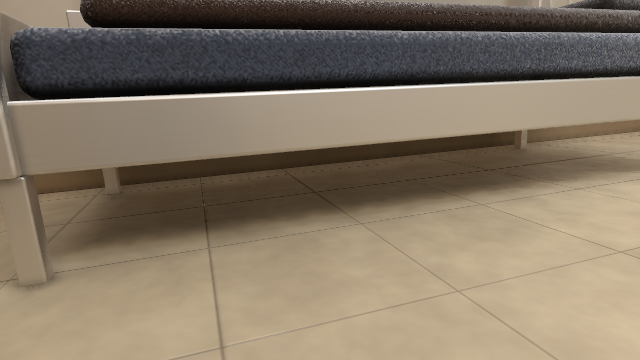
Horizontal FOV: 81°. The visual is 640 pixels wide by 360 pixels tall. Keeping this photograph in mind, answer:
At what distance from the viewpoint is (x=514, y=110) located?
1058 millimetres

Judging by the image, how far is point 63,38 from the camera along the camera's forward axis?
0.722 m

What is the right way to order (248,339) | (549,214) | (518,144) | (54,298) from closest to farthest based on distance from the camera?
1. (248,339)
2. (54,298)
3. (549,214)
4. (518,144)

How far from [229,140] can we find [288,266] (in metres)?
0.300

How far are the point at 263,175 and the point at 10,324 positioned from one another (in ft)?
3.936

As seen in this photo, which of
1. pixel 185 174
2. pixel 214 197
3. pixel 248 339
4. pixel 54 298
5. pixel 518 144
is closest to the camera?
pixel 248 339

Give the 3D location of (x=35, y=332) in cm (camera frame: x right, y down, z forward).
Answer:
(-44.7, 23.9, 59.1)

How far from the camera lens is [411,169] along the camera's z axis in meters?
1.735

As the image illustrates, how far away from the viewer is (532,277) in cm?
68.8

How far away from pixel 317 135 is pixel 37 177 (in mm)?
1367

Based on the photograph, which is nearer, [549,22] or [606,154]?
[549,22]

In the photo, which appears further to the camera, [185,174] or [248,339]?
[185,174]

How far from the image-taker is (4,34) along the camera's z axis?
0.776 metres

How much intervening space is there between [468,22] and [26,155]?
1.092 m

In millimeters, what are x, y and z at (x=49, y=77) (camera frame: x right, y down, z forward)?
(-520, -197, 723)

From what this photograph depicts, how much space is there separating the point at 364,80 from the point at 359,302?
1.804ft

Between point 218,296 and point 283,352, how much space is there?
208 mm

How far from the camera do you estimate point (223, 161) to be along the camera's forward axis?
180.7cm

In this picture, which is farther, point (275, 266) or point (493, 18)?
point (493, 18)

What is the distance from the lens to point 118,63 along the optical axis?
756mm

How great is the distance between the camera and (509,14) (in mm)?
1079

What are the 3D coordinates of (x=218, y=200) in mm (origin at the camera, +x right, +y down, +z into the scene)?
(-363, 73, 1346)

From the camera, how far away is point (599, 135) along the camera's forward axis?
258.6 cm
